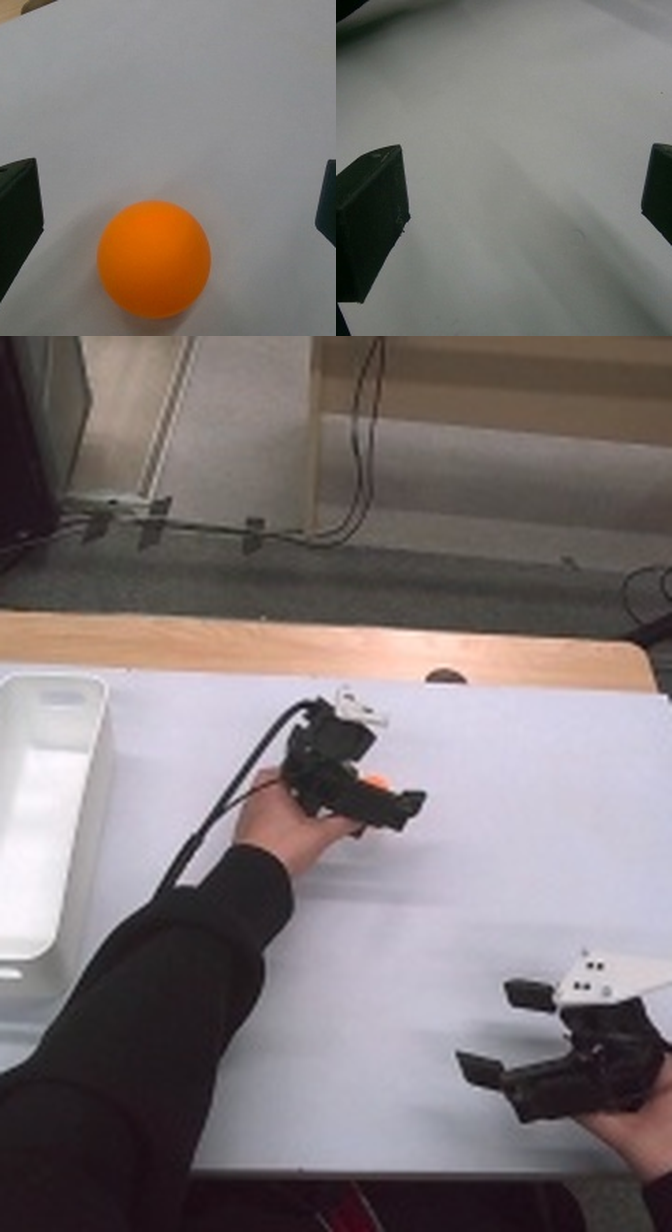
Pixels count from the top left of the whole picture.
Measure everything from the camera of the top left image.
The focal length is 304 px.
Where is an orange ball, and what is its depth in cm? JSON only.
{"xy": [153, 258], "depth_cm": 9.6}
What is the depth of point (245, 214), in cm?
14.4
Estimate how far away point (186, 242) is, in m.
0.100
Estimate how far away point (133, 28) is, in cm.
20.7
